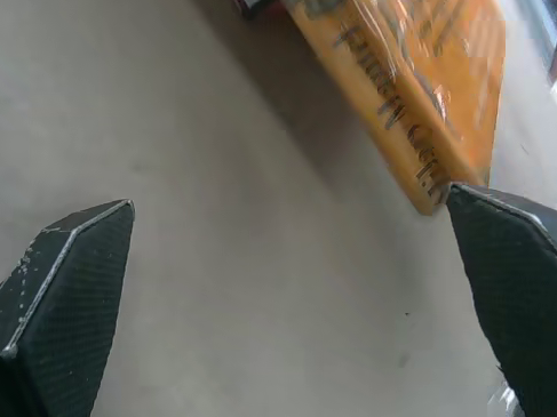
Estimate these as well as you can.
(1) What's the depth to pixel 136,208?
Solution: I'd estimate 107 millimetres.
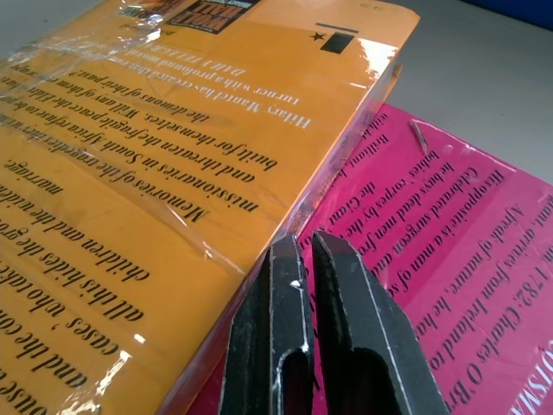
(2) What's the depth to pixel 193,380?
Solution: I'd estimate 88 millimetres.
